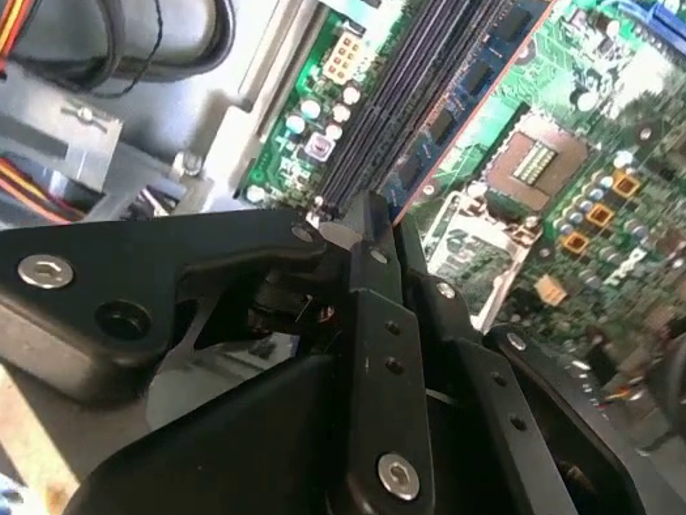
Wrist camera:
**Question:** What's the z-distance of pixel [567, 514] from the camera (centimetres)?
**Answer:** Around 6.8 cm.

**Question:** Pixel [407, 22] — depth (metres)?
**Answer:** 0.211 m or so.

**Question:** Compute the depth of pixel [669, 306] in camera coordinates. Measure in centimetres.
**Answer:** Close to 28.7 cm.

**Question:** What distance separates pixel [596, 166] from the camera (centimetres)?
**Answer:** Its depth is about 24.6 cm.

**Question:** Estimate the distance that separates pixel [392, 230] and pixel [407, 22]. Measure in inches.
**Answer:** The distance is about 4.4 in.

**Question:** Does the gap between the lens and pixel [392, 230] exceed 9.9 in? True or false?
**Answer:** false

